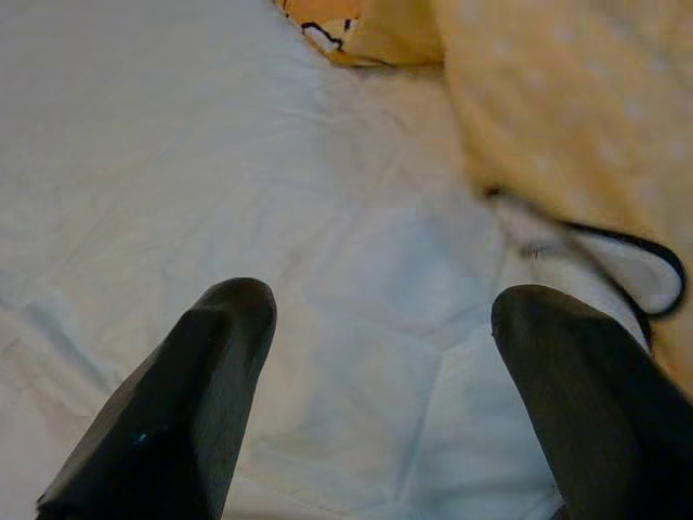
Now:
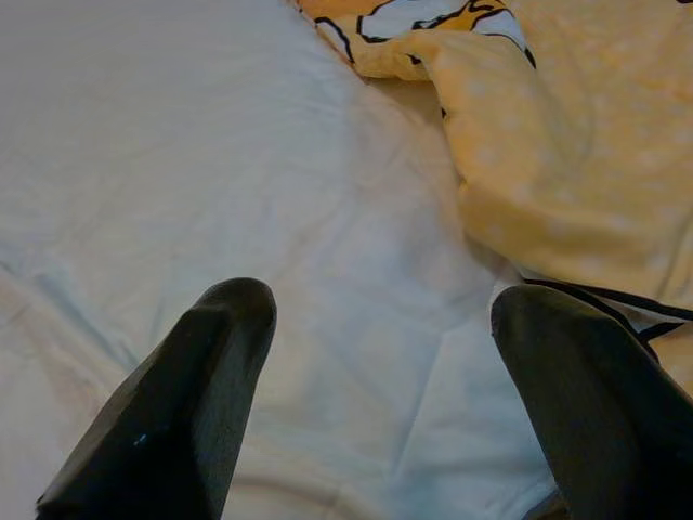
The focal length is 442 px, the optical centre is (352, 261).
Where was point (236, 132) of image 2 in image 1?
[226, 145]
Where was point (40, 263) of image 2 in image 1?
[30, 291]
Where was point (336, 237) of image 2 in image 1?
[330, 254]
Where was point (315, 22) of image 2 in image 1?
[302, 27]
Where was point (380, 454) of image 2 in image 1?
[383, 481]
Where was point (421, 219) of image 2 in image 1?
[417, 231]
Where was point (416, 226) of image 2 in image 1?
[412, 239]
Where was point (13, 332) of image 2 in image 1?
[4, 364]
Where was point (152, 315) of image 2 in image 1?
[144, 342]
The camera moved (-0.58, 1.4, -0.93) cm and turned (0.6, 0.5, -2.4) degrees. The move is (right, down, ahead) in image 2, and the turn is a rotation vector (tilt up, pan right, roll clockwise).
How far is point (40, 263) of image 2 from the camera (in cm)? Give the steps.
In image 1: (30, 291)
Lens distortion: small
With the camera's turn undone = (30, 291) rotated by (-0.6, -0.5, 2.4) degrees = (23, 282)
Disparity in y = 282 - 263 = 19 px
Pixels from centre = 282 - 261 = 21 px
Depth = (focal length * move down - pixels from centre * move ahead) / disparity = (442 * 1.4 - 21 * (-0.93)) / 19 = (618.8 - (-19.53)) / 19 = 638.33 / 19 = 33.6 cm
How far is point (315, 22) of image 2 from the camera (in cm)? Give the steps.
In image 1: (302, 27)
Lens distortion: small
With the camera's turn undone = (302, 27) rotated by (-0.6, -0.5, 2.4) degrees = (308, 31)
Disparity in y = 31 - 22 = 9 px, too small to triangulate
Depth by eye ~ 48.6 cm
